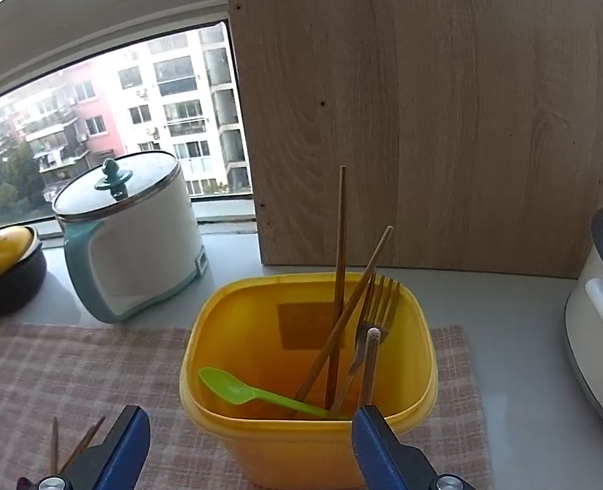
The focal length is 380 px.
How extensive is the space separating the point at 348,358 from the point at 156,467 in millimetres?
195

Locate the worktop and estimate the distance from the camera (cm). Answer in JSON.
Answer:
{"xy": [532, 396], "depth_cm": 30.9}

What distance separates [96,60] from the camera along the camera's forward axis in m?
0.467

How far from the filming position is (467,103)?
375 millimetres

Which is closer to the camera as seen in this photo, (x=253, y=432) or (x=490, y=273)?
(x=253, y=432)

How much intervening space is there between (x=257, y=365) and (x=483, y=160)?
1.127ft

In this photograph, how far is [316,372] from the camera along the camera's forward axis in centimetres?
25.2

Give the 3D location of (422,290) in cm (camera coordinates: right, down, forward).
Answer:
(15.0, 5.2, 44.4)

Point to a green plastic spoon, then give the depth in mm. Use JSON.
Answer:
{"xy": [241, 387], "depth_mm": 228}

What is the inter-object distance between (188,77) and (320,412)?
1.563ft

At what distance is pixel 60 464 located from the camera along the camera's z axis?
260mm

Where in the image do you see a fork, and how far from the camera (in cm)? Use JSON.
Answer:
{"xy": [374, 317], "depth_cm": 25.4}

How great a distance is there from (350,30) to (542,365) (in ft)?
1.349

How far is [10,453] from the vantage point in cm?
26.1

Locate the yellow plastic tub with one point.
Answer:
(307, 396)

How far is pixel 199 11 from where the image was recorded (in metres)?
0.395

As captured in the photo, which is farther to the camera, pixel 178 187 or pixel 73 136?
pixel 73 136

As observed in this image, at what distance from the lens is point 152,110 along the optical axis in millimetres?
527

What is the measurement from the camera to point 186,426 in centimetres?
30.4

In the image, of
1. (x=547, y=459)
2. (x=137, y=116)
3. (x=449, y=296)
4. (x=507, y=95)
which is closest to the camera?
(x=547, y=459)

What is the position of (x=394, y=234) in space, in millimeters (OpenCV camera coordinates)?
(116, -16, 459)
